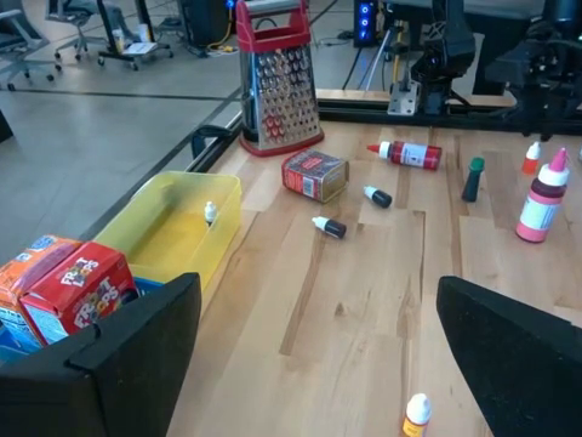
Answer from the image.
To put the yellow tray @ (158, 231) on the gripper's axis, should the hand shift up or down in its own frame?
Down.
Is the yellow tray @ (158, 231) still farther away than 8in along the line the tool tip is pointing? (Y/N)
Y.
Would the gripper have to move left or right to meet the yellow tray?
Left.
